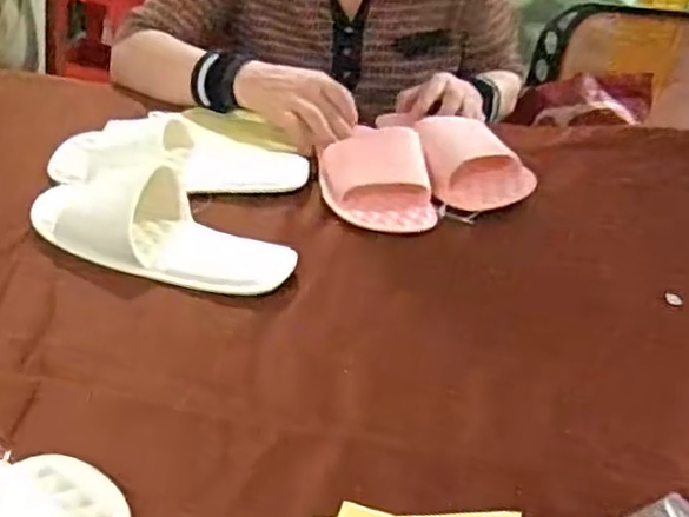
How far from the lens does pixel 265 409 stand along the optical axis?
20.14 inches

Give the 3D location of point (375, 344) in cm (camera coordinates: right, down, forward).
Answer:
(2.1, 6.3, 57.8)

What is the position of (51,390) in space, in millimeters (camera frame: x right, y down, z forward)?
(-199, 89, 507)

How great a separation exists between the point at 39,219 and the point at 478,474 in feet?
1.407

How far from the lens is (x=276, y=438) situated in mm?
494

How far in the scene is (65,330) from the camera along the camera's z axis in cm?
56.3

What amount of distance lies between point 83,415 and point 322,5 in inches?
26.93

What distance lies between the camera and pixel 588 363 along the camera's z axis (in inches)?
23.39

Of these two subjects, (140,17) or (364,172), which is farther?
(140,17)

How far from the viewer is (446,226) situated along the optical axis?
753mm

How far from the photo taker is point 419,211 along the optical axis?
0.764m

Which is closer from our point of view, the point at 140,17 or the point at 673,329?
the point at 673,329

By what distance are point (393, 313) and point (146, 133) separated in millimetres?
315

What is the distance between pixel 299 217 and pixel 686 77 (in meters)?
1.701

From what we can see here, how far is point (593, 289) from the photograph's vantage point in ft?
2.265

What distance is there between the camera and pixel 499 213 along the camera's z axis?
0.783m

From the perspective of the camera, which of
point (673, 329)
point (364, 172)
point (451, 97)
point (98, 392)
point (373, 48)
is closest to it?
point (98, 392)

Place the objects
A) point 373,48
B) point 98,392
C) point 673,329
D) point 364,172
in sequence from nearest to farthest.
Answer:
point 98,392 < point 673,329 < point 364,172 < point 373,48

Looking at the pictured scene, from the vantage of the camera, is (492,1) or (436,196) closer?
(436,196)

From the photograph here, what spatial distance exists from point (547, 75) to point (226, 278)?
103.4cm

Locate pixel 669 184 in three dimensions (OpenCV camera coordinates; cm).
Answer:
(32.5, -7.3, 86.5)

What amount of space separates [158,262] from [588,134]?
0.604 m

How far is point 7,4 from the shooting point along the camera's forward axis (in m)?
1.475
